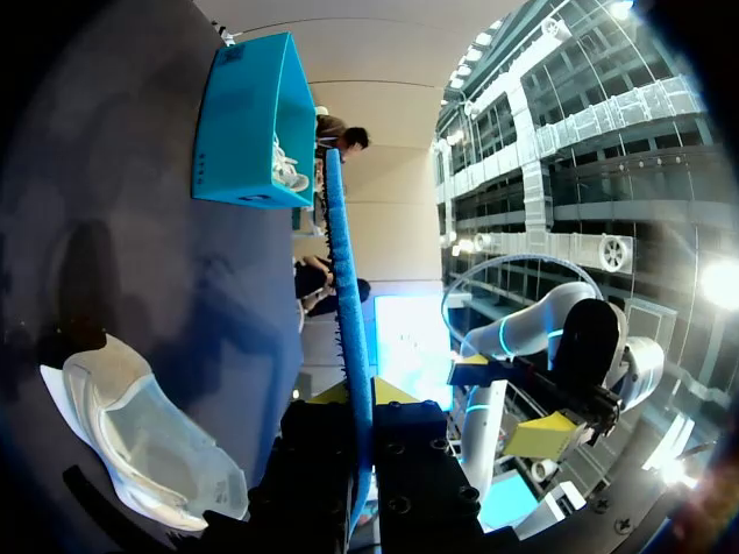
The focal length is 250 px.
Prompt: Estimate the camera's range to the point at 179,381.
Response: Approximately 24.4 cm.

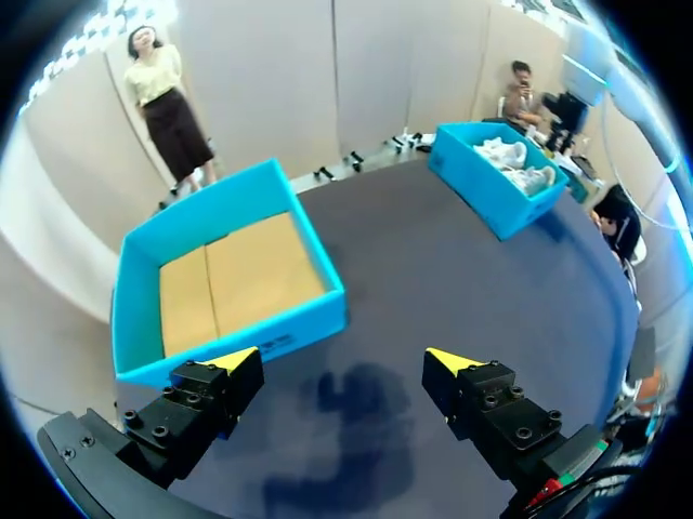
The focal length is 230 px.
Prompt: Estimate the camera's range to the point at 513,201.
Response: Approximately 36.8 cm.

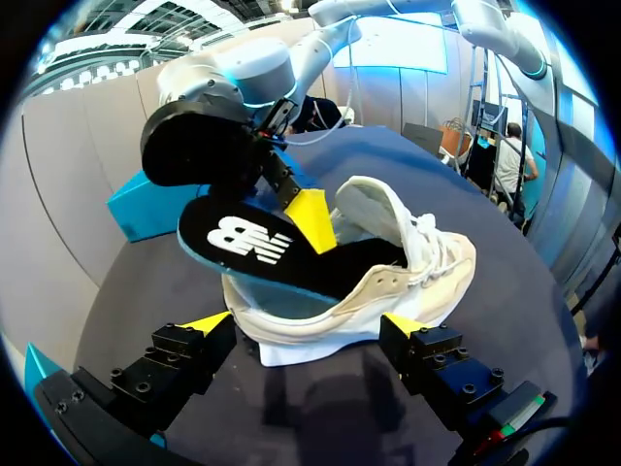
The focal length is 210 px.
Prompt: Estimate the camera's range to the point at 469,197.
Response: Approximately 35.9 cm.

